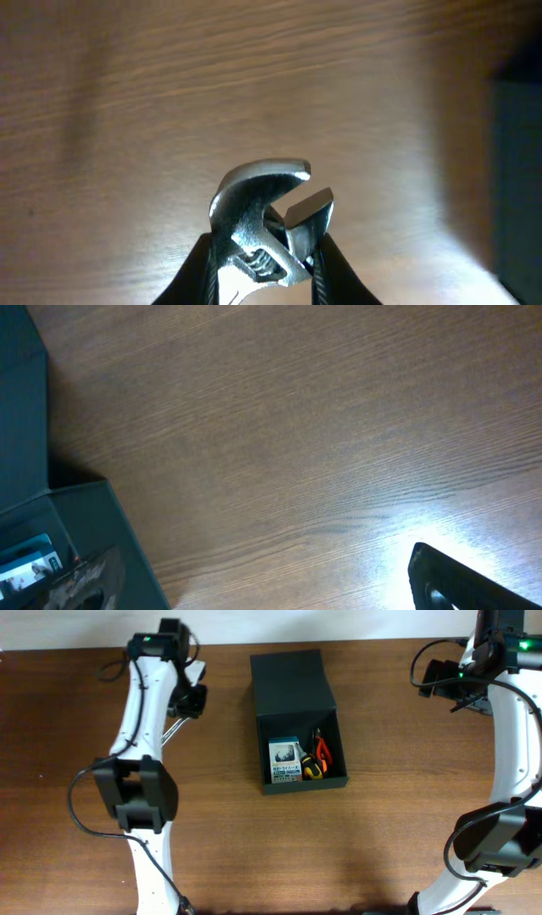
the wrench at [257, 194] distance (gripper tips): 22 mm
